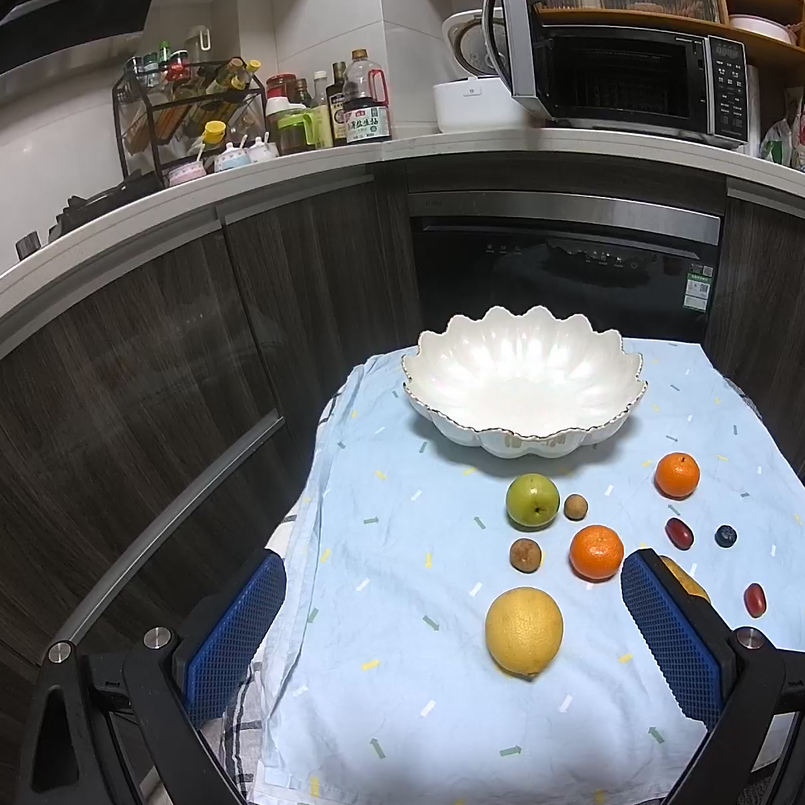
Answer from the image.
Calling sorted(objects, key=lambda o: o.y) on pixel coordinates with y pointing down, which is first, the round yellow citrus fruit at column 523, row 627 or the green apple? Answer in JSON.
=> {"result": "the green apple"}
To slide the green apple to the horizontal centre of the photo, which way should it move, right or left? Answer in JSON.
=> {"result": "left"}
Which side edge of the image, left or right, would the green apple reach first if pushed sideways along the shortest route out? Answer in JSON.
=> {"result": "right"}
